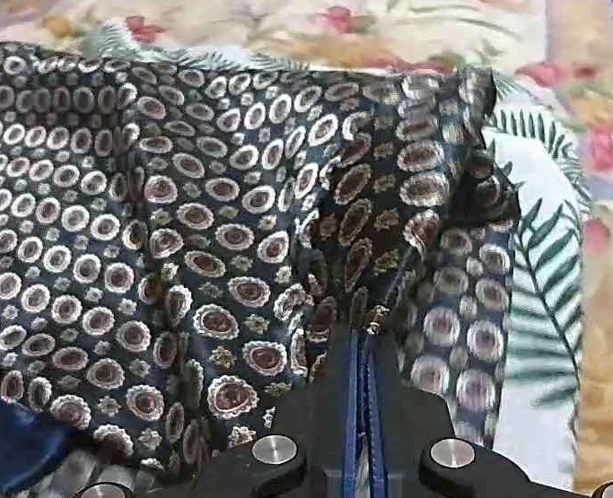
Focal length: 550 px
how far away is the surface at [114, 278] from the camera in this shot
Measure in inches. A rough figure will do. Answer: Its depth is about 7 in.
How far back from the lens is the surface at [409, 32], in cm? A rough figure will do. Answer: About 86 cm from the camera.
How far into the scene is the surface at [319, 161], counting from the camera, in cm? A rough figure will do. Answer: Around 18 cm.
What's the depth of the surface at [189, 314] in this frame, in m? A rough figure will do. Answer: Around 0.15 m.
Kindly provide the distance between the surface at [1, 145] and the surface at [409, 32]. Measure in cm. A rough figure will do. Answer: Best guess: 80 cm.
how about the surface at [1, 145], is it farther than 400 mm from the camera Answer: no
